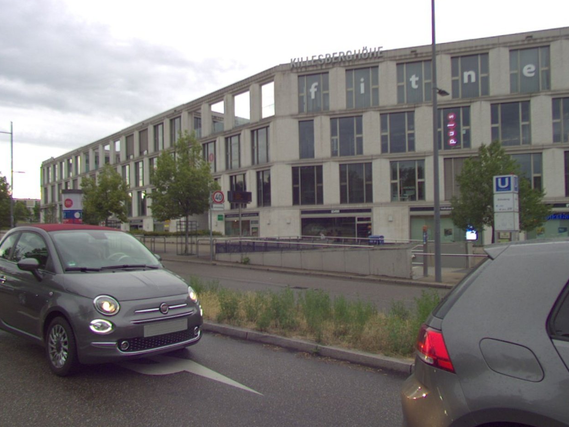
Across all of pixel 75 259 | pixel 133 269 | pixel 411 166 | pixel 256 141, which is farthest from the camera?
pixel 256 141

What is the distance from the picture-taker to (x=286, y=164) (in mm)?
40578

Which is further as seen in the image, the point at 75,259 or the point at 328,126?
the point at 328,126

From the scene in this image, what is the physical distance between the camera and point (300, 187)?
133 ft

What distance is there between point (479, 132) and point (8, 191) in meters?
43.1

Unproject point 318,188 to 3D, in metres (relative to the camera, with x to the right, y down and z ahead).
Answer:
(3.21, -2.34, 44.06)

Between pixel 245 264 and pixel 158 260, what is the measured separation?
45.9ft

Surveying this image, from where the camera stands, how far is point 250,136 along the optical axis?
43.9m

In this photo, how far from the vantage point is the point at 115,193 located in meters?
28.9

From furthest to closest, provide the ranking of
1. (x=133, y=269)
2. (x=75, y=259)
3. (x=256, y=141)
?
(x=256, y=141) > (x=75, y=259) > (x=133, y=269)

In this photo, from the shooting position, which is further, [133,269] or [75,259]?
[75,259]

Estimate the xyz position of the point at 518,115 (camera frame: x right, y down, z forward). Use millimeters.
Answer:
(17995, -7299, 36199)

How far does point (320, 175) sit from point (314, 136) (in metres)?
3.31

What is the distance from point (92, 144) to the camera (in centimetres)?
7339

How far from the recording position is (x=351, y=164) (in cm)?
3925

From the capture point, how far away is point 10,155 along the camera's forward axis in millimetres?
38545

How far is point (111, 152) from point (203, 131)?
25.0m

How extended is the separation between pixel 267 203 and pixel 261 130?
22.1 ft

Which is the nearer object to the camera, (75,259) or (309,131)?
(75,259)

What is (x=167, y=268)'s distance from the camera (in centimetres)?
563

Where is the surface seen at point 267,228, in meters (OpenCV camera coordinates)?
(-1.56, 1.32, 41.67)

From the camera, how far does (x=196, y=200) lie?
25.1 meters

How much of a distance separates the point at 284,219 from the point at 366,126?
10.4m
